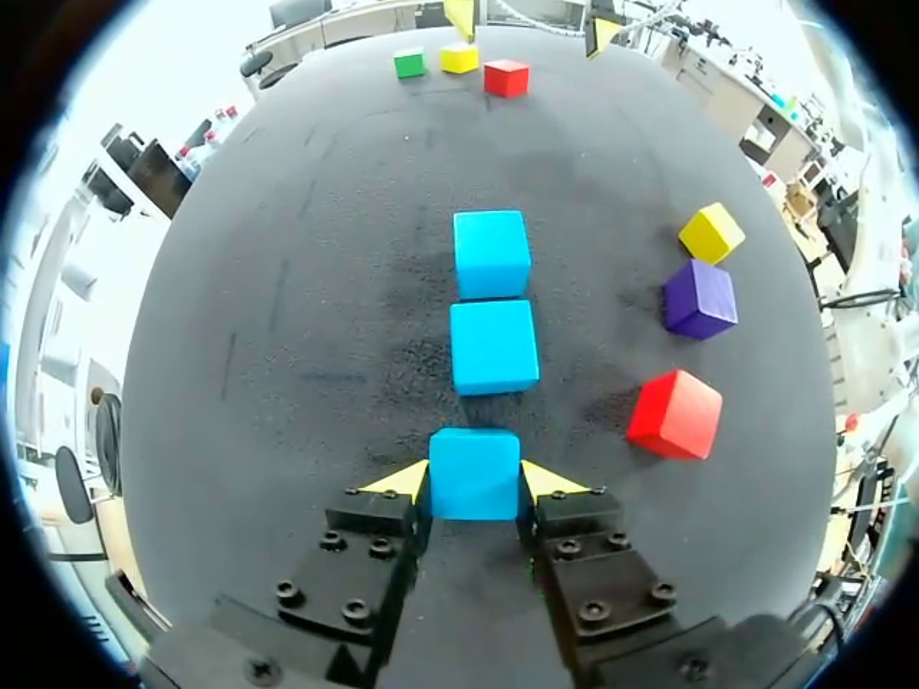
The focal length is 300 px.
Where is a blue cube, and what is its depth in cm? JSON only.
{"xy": [490, 237], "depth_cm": 11.9}
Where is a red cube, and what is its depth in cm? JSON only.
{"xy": [678, 409], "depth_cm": 9.8}
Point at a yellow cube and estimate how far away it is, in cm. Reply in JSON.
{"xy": [712, 233], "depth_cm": 12.9}
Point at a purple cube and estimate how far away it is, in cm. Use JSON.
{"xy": [700, 290], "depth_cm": 11.2}
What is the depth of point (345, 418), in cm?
12.8
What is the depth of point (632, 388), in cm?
13.1
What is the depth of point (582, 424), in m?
0.127
